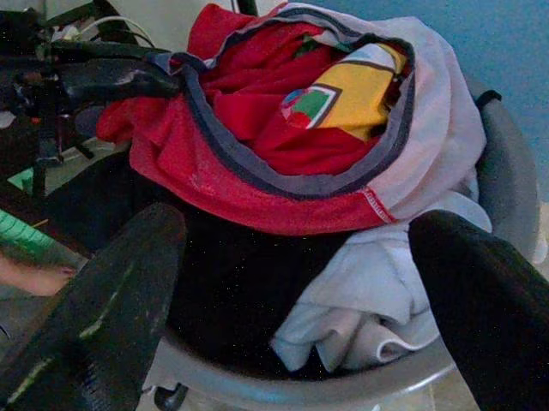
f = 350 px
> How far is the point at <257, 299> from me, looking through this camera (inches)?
Approximately 9.3 inches
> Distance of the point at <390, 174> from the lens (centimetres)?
Approximately 20.8 centimetres
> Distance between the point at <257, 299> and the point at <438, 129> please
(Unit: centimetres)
Approximately 16.2 centimetres
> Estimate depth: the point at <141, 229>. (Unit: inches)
Approximately 3.1 inches
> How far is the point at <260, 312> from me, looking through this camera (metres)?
Approximately 0.234 metres
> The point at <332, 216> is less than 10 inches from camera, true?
Yes
